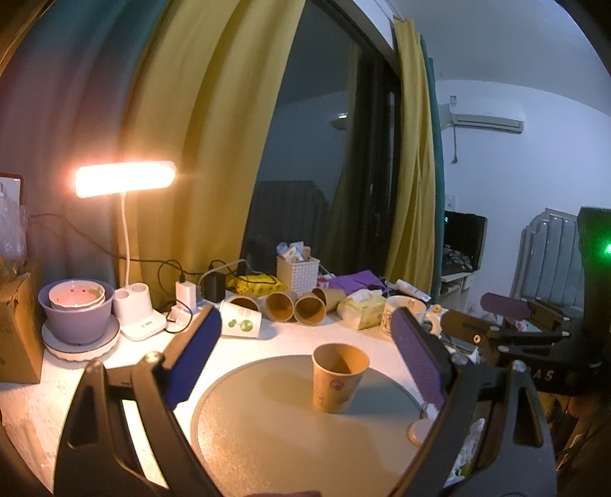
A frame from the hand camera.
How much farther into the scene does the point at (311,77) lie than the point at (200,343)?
82.2 cm
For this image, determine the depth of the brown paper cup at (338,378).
23.6 cm
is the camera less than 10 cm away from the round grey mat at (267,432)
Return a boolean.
False
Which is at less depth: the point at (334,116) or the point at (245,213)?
The point at (245,213)
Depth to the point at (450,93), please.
168.5 cm
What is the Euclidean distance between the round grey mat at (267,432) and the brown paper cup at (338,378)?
11.2 cm
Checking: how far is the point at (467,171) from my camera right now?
174.9 cm
